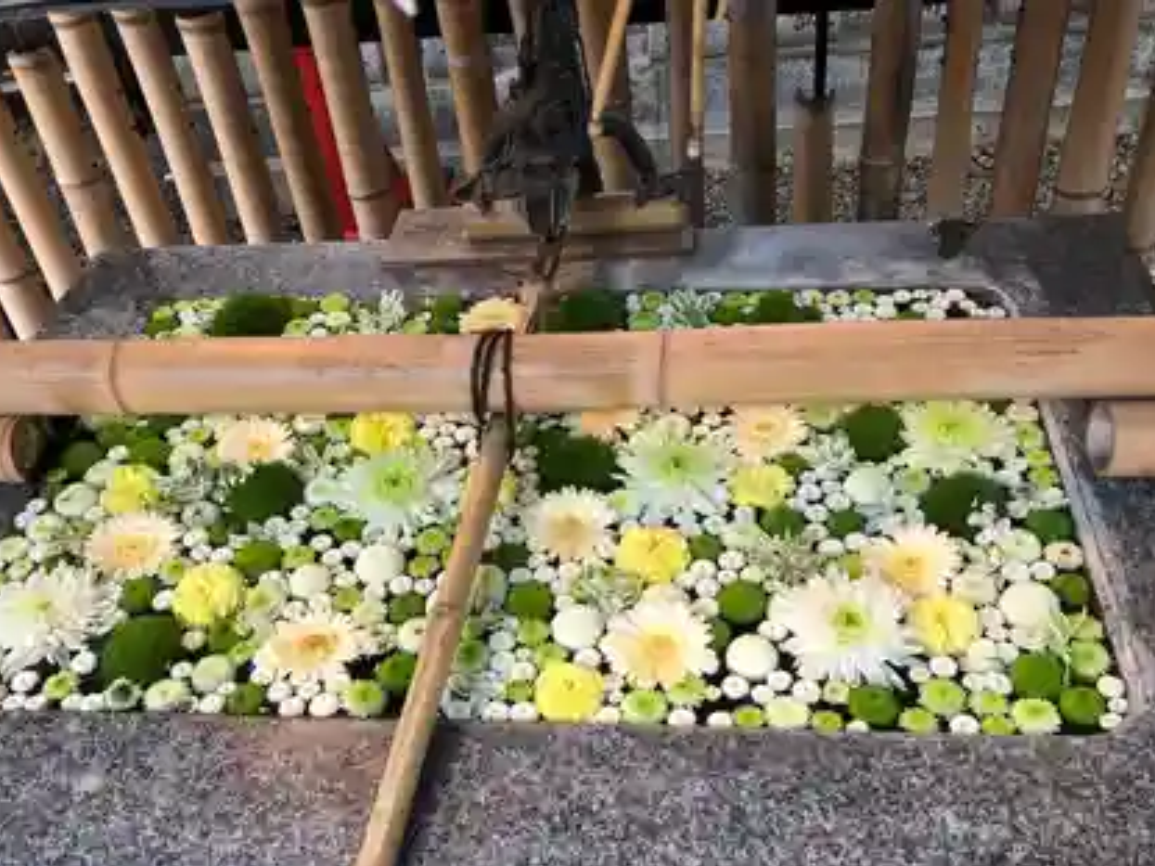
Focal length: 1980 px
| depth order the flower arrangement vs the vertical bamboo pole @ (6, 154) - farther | vertical bamboo pole |
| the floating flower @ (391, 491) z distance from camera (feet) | 5 |
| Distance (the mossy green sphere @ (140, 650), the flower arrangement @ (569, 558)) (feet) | 1 |
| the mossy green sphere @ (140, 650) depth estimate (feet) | 4 |
